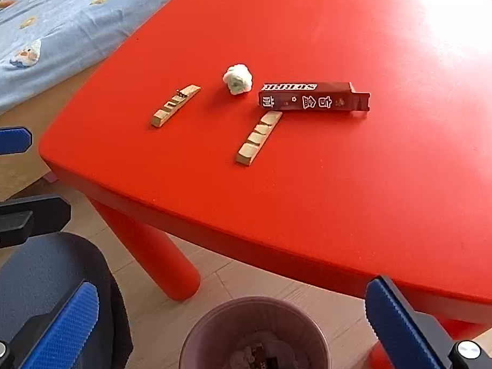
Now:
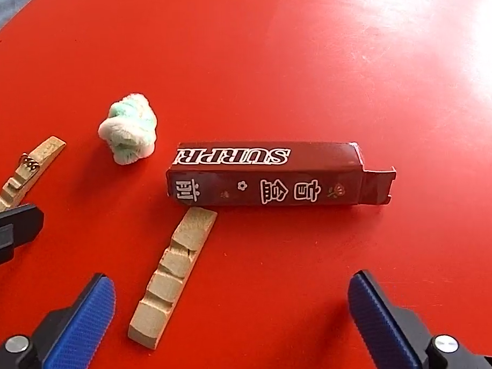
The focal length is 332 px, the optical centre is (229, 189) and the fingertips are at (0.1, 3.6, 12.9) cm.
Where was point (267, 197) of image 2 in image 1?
[306, 105]
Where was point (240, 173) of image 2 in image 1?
[293, 93]
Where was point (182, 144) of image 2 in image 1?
[265, 83]
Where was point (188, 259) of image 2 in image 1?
[269, 128]
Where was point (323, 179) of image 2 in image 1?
[332, 96]
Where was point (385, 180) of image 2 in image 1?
[365, 97]
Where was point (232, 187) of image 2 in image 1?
[289, 100]
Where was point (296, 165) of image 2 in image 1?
[319, 89]
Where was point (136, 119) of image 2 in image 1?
[243, 73]
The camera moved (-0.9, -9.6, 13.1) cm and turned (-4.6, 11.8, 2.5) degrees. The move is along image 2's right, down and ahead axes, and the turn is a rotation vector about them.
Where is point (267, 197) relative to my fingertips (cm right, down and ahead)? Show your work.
In image 1: (306, 105)
Lens distortion: too large to triangulate
Depth by eye ≈ 13.2 cm
Right of the camera = (x − centre x) × depth / focal length = (267 − 229) × 13.2 / 332 = 1.5 cm
Down from the camera = (y − centre y) × depth / focal length = (197 − 189) × 13.2 / 332 = 0.3 cm
Offset = (right, down, depth) − fingertips = (1.5, 0.3, 13.2) − (0.1, 3.6, 12.9) = (1.4, -3.3, 0.3) cm
Between the fingers? no
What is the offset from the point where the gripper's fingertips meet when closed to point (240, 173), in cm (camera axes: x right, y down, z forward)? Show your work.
In image 1: (293, 93)
Lens distortion: too large to triangulate
Depth by eye ≈ 12.8 cm
Right of the camera = (x − centre x) × depth / focal length = (240 − 229) × 12.8 / 332 = 0.4 cm
Down from the camera = (y − centre y) × depth / focal length = (173 − 189) × 12.8 / 332 = -0.6 cm
Offset = (right, down, depth) − fingertips = (0.4, -0.6, 12.8) − (0.1, 3.6, 12.9) = (0.3, -4.2, -0.1) cm
Between the fingers? no
